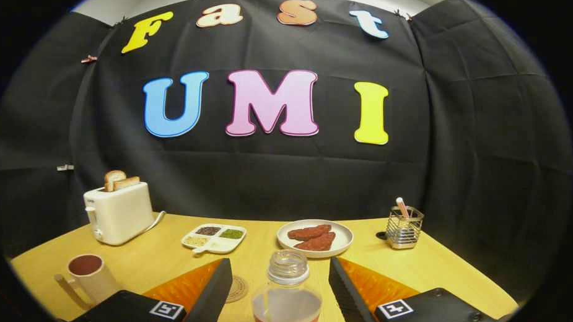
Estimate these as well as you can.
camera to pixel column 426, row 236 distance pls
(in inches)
17.1 in.
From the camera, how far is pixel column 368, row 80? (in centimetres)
72.9 cm.
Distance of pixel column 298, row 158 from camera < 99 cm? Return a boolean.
True
